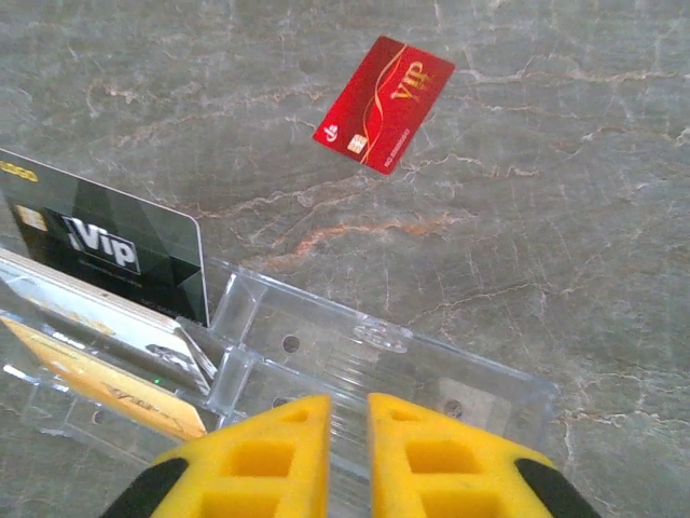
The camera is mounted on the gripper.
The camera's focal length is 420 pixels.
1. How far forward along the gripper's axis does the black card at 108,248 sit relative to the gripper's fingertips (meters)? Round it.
I'd say 0.06 m.
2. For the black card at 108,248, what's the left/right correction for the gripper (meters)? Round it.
Best guess: 0.08 m to the left.
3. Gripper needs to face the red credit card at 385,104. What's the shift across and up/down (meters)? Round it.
Move the gripper 0.02 m to the right and 0.04 m up.
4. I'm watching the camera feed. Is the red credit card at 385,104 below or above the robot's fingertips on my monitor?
The red credit card at 385,104 appears above the robot's fingertips in the shot.
